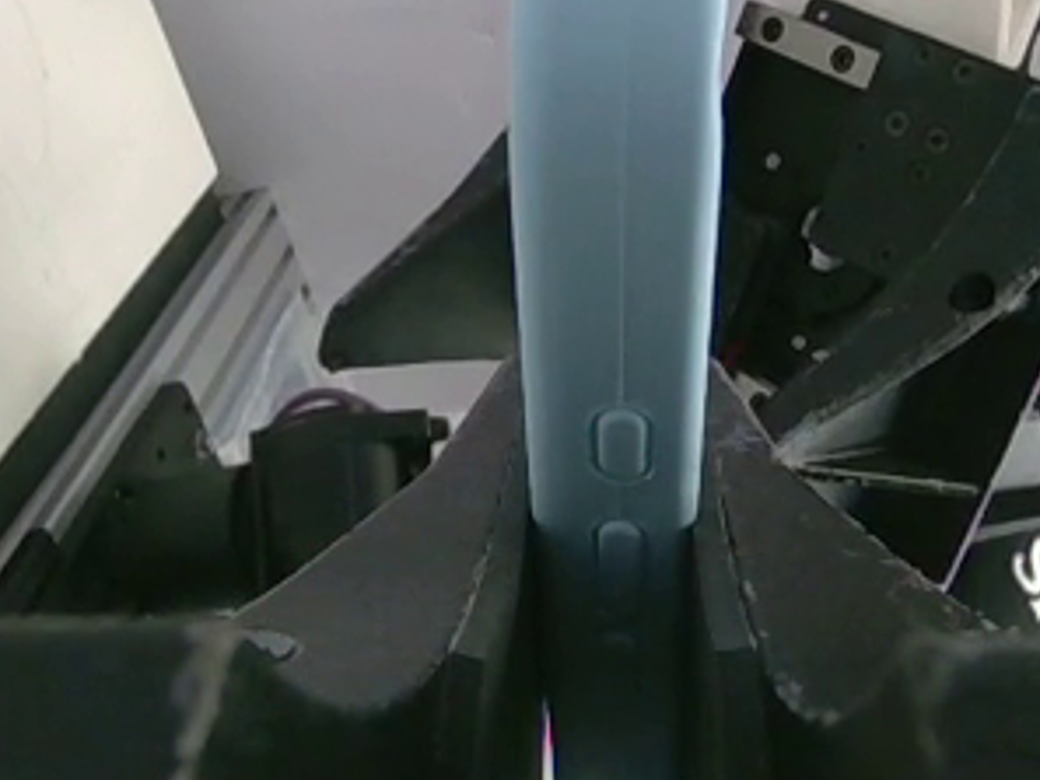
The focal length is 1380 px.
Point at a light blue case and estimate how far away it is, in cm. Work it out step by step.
Location: (618, 239)
Edges: (515, 293), (711, 298)
Size in pixels = sqrt((711 - 515)**2 + (298 - 293)**2) = 196 px
Physical size ~ 1.3 cm
Depth = focal length * physical size / size in pixels = 1380 * 1.3 / 196 = 9.2 cm
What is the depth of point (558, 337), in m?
0.090
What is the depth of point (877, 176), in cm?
29.1
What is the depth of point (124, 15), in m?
0.716
